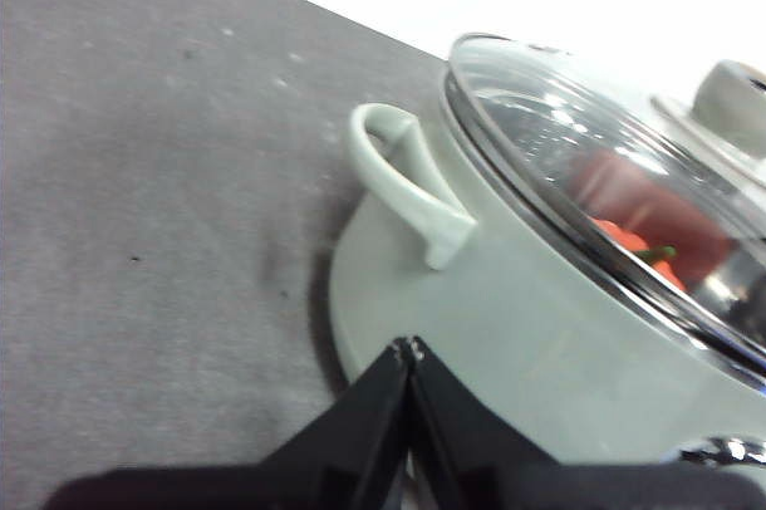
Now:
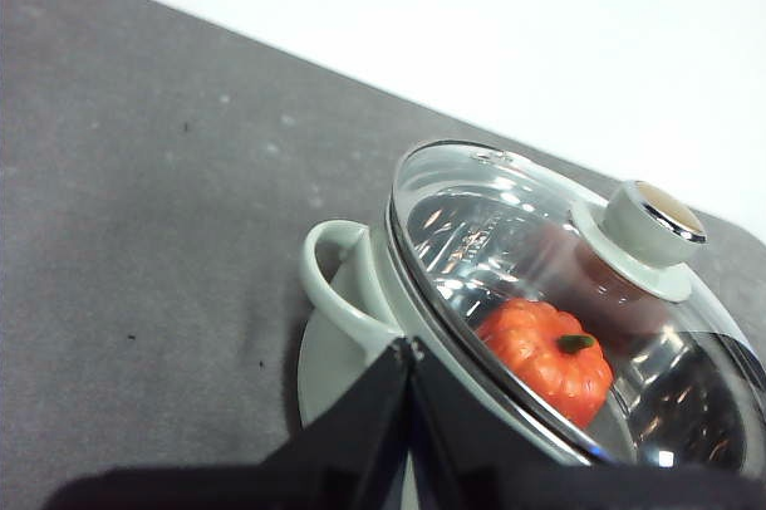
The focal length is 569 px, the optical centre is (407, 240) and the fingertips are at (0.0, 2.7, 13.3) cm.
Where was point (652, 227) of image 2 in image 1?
[761, 104]
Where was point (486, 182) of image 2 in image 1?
[536, 97]
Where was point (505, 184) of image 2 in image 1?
[554, 101]
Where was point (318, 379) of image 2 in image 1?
[359, 297]
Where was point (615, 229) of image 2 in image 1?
[711, 114]
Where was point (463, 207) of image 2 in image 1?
[511, 124]
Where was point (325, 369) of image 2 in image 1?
[370, 285]
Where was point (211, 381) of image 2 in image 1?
[229, 308]
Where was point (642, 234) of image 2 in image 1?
[746, 114]
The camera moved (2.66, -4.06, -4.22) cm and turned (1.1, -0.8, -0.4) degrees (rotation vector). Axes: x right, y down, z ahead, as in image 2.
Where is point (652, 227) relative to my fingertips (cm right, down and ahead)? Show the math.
Same point in image 1: (761, 104)
Lens distortion: small
Without the rotation = (761, 104) rotated by (-1.1, 0.8, 0.4) degrees = (771, 117)
Parallax in x = 771 − 652 = 119 px
Pixels from centre = 771 − 407 = 364 px
Depth = (focal length × move right − pixels from centre × move ahead) / parallax = (569 × 2.66 − 364 × (-4.22)) / 119 = (1513.54 − (-1536.08)) / 119 = 3049.62 / 119 = 25.6 cm
Right of the camera = (x − centre x) × depth / focal length = (652 − 407) × 25.6 / 569 = 11.0 cm
Down from the camera = (y − centre y) × depth / focal length = (227 − 240) × 25.6 / 569 = -0.6 cm
From the fingertips = (right, down, depth) − fingertips = (11.0, -0.6, 25.6) − (0.0, 2.7, 13.3) = (11.0, -3.3, 12.3) cm
Between the fingers? no
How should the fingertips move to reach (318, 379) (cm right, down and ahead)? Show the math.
Same point in image 1: (359, 297)
Lens distortion: small
Without the rotation = (359, 297) rotated by (-1.1, 0.8, 0.4) degrees = (366, 308)
Parallax in y = 308 − 379 = -71 px
Pixels from centre = 308 − 240 = 68 px
Depth = (focal length × move down − pixels from centre × move ahead) / parallax = (569 × (-4.06) − 68 × (-4.22)) / (-71) = (-2310.14 − (-286.96)) / (-71) = -2023.18 / (-71) = 28.5 cm
Right of the camera = (x − centre x) × depth / focal length = (318 − 407) × 28.5 / 569 = -4.5 cm
Down from the camera = (y − centre y) × depth / focal length = (379 − 240) × 28.5 / 569 = 7.0 cm
From the fingertips = (right, down, depth) − fingertips = (-4.5, 7.0, 28.5) − (0.0, 2.7, 13.3) = (-4.5, 4.3, 15.2) cm
Between the fingers? no
